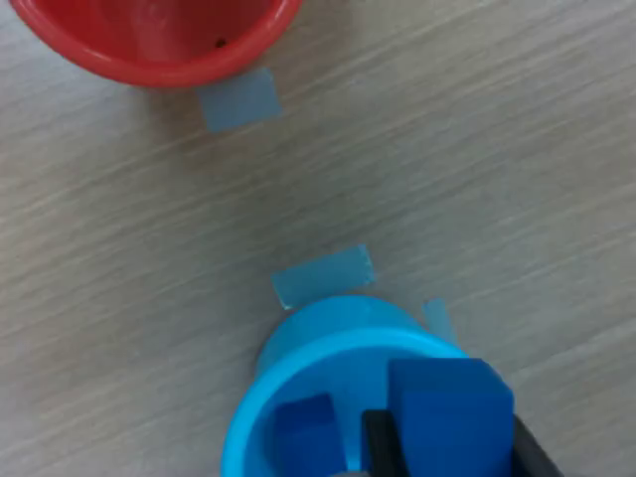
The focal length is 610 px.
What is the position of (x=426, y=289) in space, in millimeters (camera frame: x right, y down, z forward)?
(49, 22, 272)

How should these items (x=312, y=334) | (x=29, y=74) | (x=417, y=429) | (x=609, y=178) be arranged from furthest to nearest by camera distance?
(x=609, y=178) > (x=29, y=74) > (x=312, y=334) > (x=417, y=429)

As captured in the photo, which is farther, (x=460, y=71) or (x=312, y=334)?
(x=460, y=71)

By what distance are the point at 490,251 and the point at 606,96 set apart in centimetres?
8.2

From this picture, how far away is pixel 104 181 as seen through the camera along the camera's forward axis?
0.835ft

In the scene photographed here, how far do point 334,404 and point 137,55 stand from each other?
169 mm

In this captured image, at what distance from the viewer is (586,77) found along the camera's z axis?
260 millimetres

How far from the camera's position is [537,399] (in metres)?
0.284

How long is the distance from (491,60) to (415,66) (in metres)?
0.032

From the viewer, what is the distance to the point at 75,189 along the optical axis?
25.4cm

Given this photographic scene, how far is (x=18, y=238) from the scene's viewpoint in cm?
25.6

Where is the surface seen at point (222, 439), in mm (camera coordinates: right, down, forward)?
(-43, 90, 277)

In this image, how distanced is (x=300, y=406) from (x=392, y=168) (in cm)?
11.1

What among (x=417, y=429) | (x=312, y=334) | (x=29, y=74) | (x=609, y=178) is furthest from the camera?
(x=609, y=178)

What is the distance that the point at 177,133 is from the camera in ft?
0.831

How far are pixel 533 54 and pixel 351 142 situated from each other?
8.4cm

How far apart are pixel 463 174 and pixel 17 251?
19.2 centimetres

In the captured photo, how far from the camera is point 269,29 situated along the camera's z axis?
17.7cm

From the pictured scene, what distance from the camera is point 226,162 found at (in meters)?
0.257

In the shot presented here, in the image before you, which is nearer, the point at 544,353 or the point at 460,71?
the point at 460,71

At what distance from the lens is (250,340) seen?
0.887 feet

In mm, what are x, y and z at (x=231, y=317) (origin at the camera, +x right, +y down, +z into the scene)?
(-38, 34, 268)

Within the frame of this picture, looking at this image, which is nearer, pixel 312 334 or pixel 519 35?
pixel 312 334
